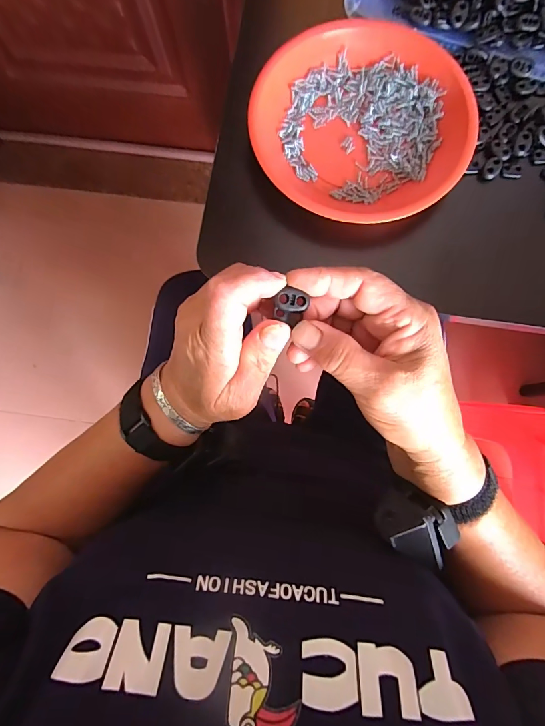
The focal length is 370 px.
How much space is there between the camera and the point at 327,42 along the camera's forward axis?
0.345 m

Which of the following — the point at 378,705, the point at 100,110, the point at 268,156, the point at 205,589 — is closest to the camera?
the point at 378,705

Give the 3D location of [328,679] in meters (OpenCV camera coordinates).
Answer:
(0.026, 0.148, 0.174)

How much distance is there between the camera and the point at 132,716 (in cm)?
15.3

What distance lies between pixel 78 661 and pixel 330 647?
11.5 cm

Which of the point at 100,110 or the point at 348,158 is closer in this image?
the point at 348,158

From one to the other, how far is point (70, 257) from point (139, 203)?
0.277m

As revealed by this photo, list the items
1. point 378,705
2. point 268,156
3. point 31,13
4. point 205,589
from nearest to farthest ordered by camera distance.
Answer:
point 378,705 → point 205,589 → point 268,156 → point 31,13

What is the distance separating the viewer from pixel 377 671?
6.84 inches

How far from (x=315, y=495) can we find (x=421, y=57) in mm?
399

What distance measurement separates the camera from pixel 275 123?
0.341m

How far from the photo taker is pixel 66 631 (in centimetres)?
17.4

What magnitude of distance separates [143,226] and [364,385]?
1.185 meters

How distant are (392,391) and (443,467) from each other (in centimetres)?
6.9

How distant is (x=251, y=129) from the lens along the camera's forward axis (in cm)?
32.3

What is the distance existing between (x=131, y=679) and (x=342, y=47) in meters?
0.489

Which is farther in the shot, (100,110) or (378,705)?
(100,110)

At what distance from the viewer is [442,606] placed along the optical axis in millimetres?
208

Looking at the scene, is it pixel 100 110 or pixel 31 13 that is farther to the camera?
pixel 100 110

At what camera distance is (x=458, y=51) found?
1.159 feet

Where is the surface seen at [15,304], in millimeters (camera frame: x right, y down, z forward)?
(-786, -180, 1133)

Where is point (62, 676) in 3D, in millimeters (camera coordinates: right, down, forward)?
(-90, 134, 158)

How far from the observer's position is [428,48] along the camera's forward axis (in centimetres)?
33.5
